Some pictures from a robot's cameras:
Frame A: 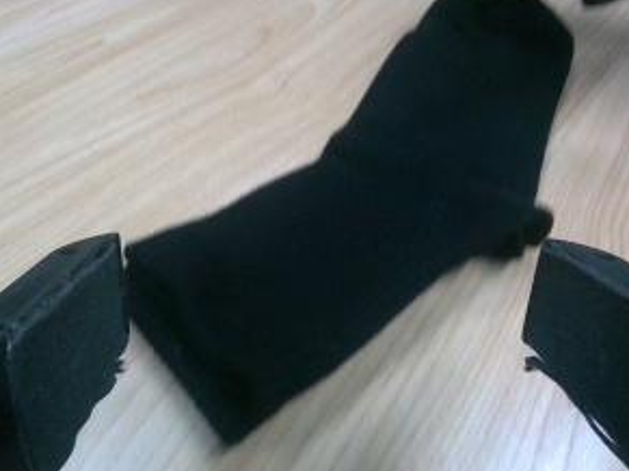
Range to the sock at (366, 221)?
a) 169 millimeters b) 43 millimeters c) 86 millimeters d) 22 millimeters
a)
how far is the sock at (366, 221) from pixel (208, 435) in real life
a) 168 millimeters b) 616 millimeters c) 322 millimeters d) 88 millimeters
d)
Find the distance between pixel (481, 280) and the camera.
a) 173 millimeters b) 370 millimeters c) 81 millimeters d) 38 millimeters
a)
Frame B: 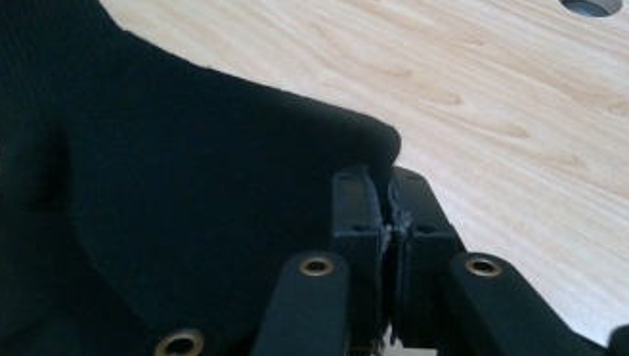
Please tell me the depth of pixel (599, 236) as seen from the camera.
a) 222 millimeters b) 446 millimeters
a)
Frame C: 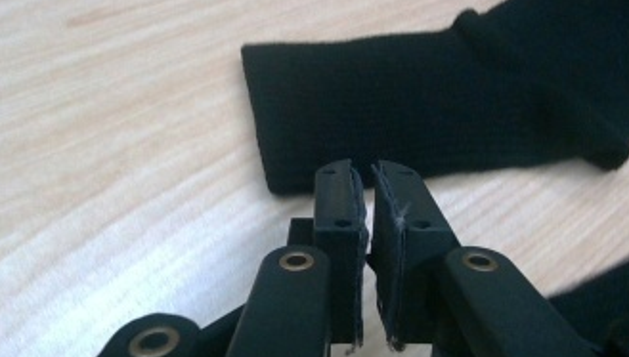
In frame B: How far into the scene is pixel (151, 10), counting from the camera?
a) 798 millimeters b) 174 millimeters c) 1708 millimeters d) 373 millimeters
d)
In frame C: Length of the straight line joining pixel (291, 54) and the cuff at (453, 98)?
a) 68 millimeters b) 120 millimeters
a)
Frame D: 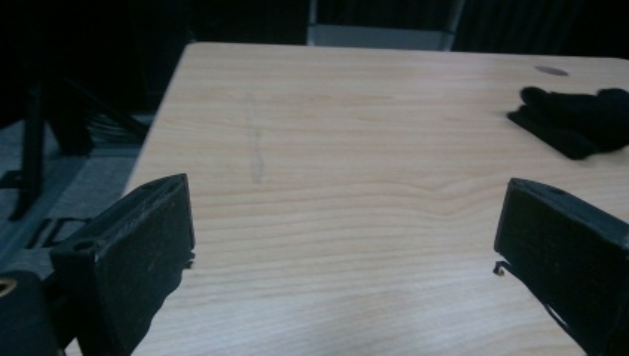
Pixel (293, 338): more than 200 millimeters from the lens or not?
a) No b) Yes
a)
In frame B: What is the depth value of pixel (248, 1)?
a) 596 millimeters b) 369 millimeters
b)
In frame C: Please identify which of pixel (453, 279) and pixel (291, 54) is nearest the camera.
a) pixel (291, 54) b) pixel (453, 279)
b)
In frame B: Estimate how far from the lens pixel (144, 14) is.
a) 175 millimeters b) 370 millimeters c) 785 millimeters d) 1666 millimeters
b)
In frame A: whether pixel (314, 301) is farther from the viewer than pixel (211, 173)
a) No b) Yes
a)
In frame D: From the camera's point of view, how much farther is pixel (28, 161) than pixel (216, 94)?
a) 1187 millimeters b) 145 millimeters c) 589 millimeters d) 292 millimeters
c)
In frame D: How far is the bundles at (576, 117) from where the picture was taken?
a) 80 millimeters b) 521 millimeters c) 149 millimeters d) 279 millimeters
d)
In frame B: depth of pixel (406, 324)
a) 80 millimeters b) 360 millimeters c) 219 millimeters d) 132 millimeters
a)
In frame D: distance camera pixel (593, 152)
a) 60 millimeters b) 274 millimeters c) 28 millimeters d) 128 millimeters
b)
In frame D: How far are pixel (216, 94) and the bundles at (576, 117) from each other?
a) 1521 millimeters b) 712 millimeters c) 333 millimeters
c)
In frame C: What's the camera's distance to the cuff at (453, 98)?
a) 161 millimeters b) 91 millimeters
a)
